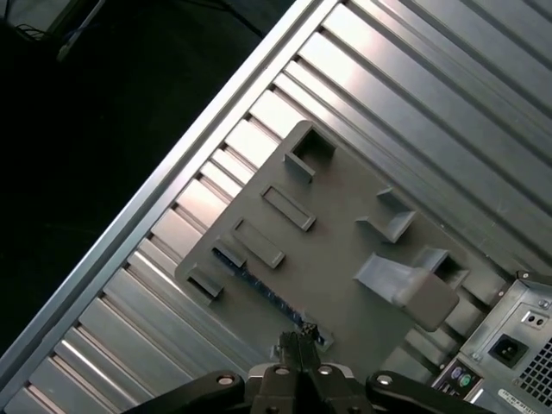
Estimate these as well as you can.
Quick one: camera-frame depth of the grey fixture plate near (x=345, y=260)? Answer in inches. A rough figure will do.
13 inches
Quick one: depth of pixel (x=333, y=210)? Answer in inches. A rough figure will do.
13 inches
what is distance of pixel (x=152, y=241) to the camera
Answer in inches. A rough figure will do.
14 inches
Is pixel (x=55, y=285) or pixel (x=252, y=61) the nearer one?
pixel (x=252, y=61)
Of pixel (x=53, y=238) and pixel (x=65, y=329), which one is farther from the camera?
pixel (x=53, y=238)
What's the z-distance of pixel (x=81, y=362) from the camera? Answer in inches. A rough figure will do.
14 inches
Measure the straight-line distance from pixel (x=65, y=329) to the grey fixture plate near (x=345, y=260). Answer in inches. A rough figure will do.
12 inches
